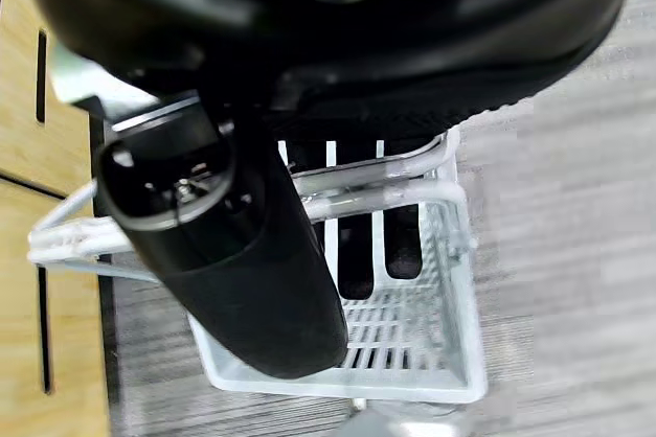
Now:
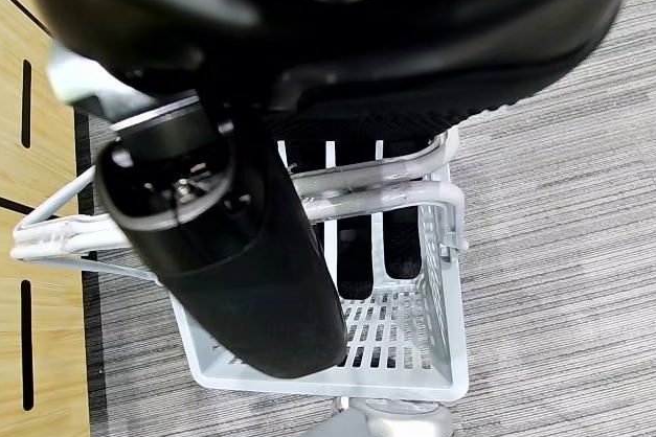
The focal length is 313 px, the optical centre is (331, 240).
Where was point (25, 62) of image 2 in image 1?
[41, 34]
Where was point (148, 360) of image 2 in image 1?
[161, 345]
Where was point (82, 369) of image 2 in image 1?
[97, 354]
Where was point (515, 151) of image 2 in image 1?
[546, 145]
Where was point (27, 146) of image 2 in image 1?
[41, 121]
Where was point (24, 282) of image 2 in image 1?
[41, 269]
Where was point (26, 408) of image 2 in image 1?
[45, 392]
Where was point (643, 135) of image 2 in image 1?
out of view
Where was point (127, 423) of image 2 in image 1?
[141, 405]
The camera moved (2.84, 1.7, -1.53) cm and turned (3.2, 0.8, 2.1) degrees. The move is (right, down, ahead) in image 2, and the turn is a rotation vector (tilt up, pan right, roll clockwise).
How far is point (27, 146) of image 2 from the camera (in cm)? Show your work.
Same point in image 1: (41, 121)
Lens distortion: small
With the camera's turn undone = (41, 121) rotated by (-3.2, -0.8, -2.1) degrees = (34, 150)
Disparity in x = 34 - 27 = 7 px, too small to triangulate
Estimated depth ≈ 56.3 cm
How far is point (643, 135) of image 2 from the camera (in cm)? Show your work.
Same point in image 1: out of view, so can't triangulate
Estimated depth ≈ 60.6 cm
